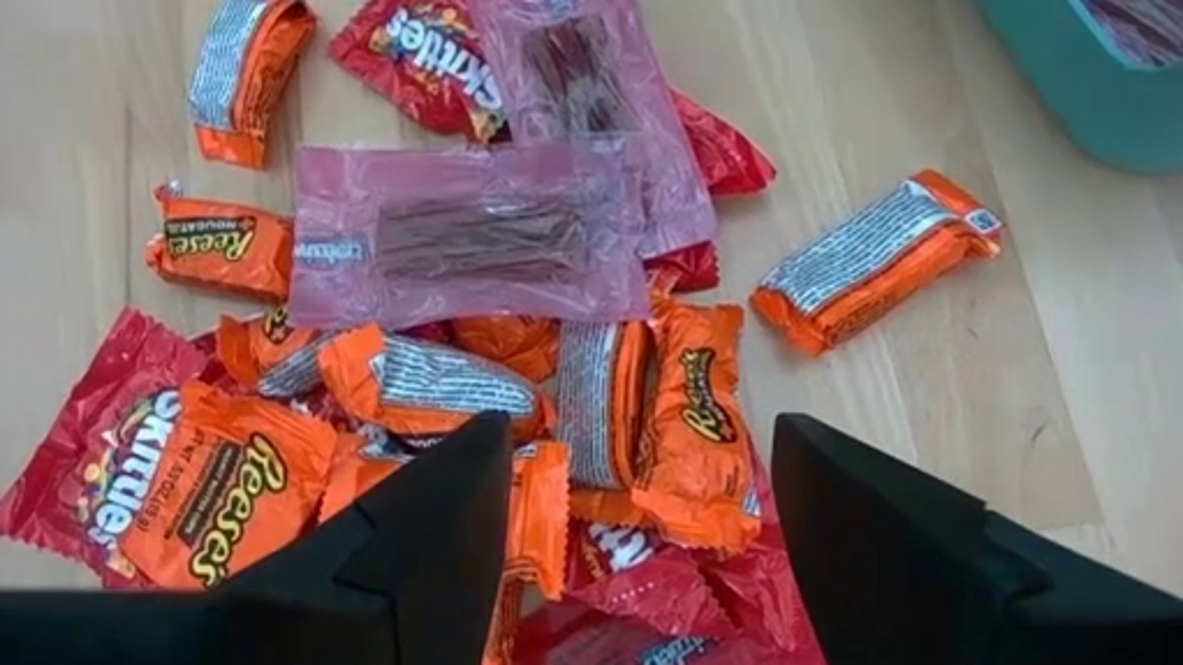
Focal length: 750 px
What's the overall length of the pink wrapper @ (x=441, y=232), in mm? 108mm end to end.
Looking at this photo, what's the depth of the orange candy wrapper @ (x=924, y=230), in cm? Around 22.5cm.
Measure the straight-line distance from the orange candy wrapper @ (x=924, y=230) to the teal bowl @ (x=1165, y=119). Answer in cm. 6.6cm
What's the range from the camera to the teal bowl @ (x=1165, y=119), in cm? 20.1cm or so.
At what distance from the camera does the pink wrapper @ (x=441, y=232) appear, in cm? Around 23.4cm.
